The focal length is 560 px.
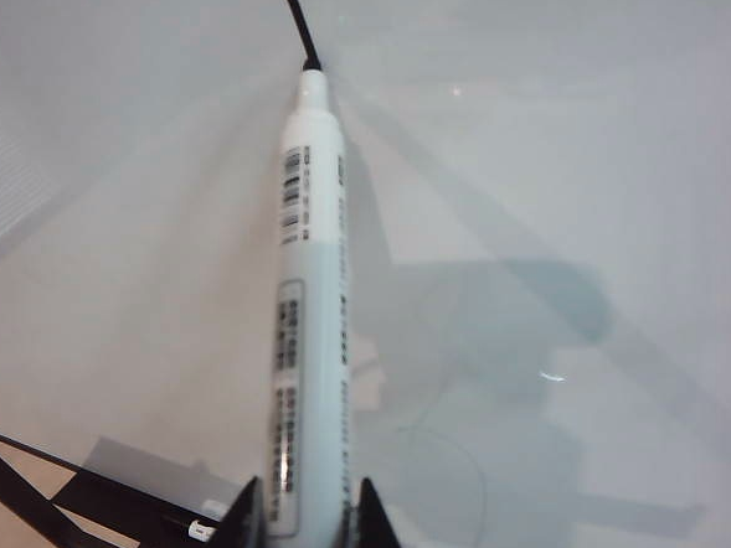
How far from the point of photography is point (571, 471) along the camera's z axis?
0.226 metres

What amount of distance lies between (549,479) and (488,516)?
0.197 ft

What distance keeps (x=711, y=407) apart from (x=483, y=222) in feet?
0.300

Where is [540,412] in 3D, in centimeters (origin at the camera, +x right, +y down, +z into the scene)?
(6.4, 5.1, 20.7)

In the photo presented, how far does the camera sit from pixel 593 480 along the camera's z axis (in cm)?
22.4

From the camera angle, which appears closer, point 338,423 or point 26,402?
point 338,423

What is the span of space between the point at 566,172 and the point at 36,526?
104.2cm

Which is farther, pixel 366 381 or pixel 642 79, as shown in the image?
pixel 366 381

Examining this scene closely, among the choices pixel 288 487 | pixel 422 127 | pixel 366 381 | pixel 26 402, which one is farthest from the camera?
pixel 26 402

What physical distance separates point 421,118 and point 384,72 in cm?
1.5

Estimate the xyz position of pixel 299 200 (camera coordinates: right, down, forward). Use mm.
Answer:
(-14, -16, 123)

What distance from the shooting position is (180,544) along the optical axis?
490mm

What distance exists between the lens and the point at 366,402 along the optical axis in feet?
0.825

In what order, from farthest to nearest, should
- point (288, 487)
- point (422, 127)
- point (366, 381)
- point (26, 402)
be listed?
1. point (26, 402)
2. point (366, 381)
3. point (422, 127)
4. point (288, 487)

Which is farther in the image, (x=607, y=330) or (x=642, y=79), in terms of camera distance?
(x=607, y=330)

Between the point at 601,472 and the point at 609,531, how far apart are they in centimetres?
4.7

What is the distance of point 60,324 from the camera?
0.329 meters

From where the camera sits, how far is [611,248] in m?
0.149

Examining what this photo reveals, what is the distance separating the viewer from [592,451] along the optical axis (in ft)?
0.694

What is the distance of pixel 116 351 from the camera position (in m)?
0.323

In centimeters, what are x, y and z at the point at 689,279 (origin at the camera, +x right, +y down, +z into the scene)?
(8.4, 0.1, 14.7)

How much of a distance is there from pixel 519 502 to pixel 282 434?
0.198 m

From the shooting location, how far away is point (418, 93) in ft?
0.461
